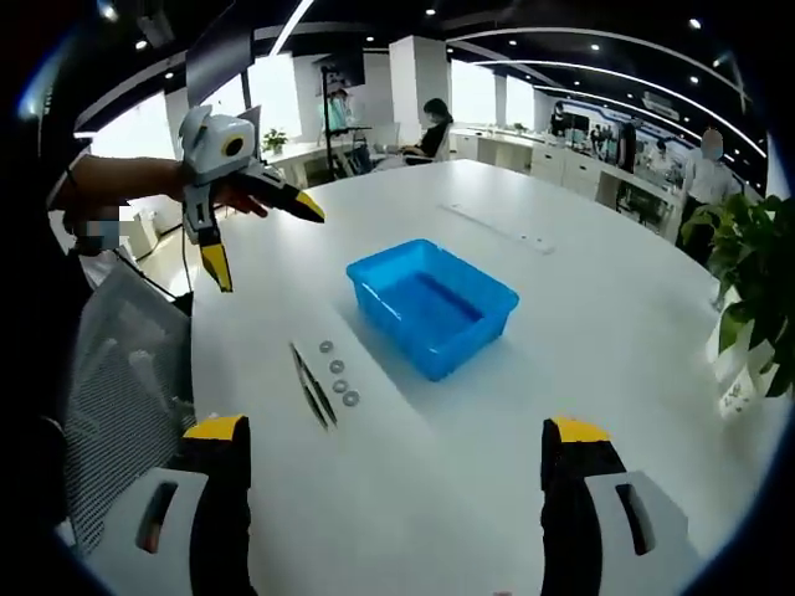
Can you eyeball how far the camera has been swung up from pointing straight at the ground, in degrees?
50°
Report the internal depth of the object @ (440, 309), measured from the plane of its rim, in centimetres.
5.0 cm
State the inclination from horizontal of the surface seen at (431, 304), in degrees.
0°
